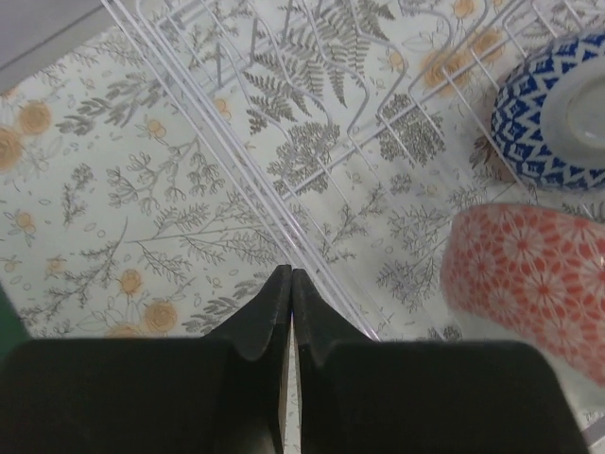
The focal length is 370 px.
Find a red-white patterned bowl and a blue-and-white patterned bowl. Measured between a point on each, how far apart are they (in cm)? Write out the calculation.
Red-white patterned bowl: pixel (524, 267), depth ≈ 13.7 cm
Blue-and-white patterned bowl: pixel (549, 111), depth ≈ 23.8 cm
Offset across the image ≈ 12.1 cm
Depth offset = 23.8 - 13.7 = 10.1 cm
Straight-line distance = √(offset across the image² + depth offset²) = √(12.1² + 10.1²) = 15.8 cm
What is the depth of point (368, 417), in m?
0.030
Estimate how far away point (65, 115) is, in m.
0.316
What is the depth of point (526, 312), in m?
0.136
